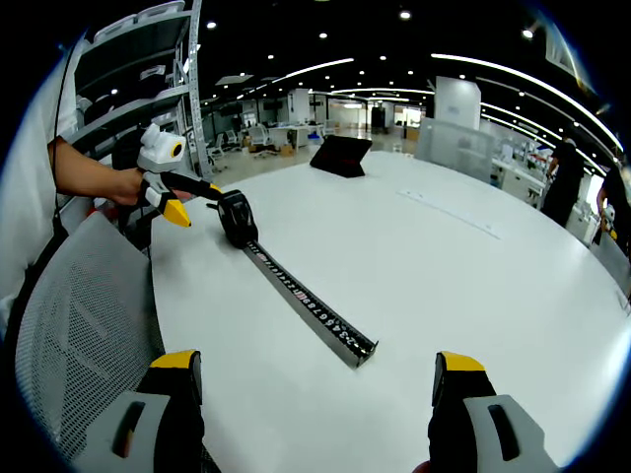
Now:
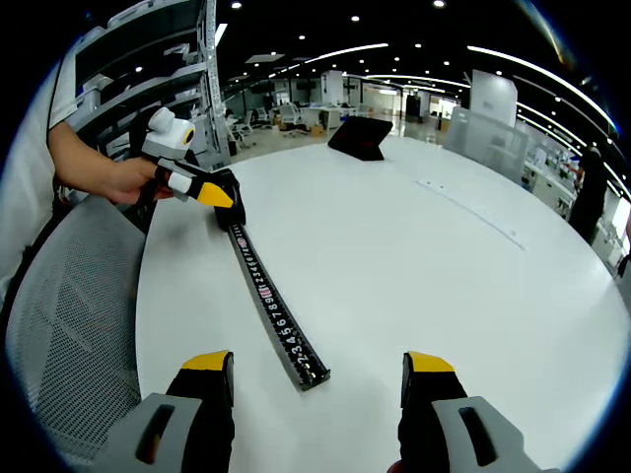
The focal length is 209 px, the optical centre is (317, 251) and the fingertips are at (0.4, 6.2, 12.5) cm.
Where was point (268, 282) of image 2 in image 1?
[300, 286]
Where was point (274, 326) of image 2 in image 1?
[319, 320]
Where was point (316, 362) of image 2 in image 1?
[363, 340]
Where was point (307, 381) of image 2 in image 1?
[361, 357]
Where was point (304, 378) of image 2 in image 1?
[358, 355]
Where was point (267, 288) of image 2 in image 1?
[301, 291]
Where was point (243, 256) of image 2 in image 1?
[268, 268]
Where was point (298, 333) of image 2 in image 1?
[340, 322]
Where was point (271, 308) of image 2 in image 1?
[311, 307]
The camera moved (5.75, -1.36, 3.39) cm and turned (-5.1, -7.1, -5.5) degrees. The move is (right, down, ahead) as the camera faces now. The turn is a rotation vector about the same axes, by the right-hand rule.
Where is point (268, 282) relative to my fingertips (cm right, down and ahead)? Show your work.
In image 1: (300, 286)
Lens distortion: small
With the camera's turn undone = (300, 286) rotated by (5.1, 7.1, 5.5) degrees = (324, 267)
Shift in x = 324 - 268 = 56 px
Pixels from centre = 324 - 317 = 7 px
Depth = (focal length * move right - pixels from centre * move ahead) / shift = (209 * 5.75 - 7 * 3.39) / 56 = (1201.75 - 23.73) / 56 = 1178.02 / 56 = 21.0 cm
Right of the camera ≈ -5.1 cm
Down from the camera ≈ 3.2 cm
Offset = (right, down, depth) - fingertips = (-5.1, 3.2, 21.0) - (0.4, 6.2, 12.5) = (-5.5, -3.0, 8.5) cm
Between the fingers? no
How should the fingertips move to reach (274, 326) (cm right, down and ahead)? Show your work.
In image 1: (319, 320)
Lens distortion: small
With the camera's turn undone = (319, 320) rotated by (5.1, 7.1, 5.5) degrees = (339, 301)
Shift in x = 339 - 274 = 65 px
Pixels from centre = 339 - 317 = 22 px
Depth = (focal length * move right - pixels from centre * move ahead) / shift = (209 * 5.75 - 22 * 3.39) / 65 = (1201.75 - 74.58) / 65 = 1127.17 / 65 = 17.3 cm
Right of the camera ≈ -3.8 cm
Down from the camera ≈ 6.7 cm
Offset = (right, down, depth) - fingertips = (-3.8, 6.7, 17.3) - (0.4, 6.2, 12.5) = (-4.2, 0.5, 4.8) cm
Between the fingers? no
